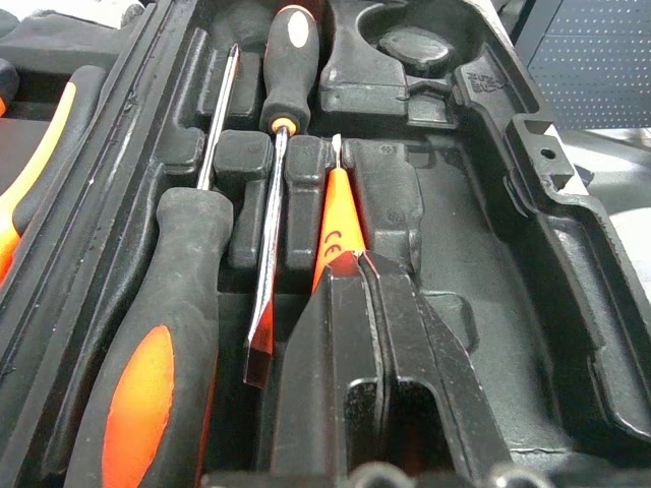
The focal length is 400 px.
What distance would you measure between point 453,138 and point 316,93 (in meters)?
0.056

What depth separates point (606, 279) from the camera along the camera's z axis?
0.349 ft

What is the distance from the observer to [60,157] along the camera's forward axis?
0.368 ft

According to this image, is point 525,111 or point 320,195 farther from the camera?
point 525,111

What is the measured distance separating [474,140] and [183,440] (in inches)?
5.31

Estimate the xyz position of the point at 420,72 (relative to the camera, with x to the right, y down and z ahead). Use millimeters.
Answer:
(40, -72, 168)

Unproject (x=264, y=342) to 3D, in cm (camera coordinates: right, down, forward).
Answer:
(-1.4, 2.3, 9.4)

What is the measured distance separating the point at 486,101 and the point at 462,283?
0.076 metres

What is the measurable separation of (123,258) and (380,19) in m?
0.157

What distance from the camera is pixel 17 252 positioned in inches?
3.51

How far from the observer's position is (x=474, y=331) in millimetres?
110

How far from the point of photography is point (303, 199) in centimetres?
11.8

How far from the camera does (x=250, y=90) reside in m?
0.151

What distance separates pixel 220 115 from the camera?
136 millimetres

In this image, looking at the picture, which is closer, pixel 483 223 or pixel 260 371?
pixel 260 371

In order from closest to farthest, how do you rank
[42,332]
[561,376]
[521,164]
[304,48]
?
[42,332]
[561,376]
[521,164]
[304,48]

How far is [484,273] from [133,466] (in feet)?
0.335

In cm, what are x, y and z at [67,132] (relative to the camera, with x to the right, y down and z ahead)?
(-7.4, -3.3, 11.6)

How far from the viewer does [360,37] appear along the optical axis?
16.6 cm

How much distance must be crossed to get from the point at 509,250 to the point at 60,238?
4.91 inches

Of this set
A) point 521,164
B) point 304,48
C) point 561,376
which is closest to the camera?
point 561,376

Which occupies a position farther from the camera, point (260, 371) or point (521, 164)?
point (521, 164)

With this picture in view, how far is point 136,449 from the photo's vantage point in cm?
6.5
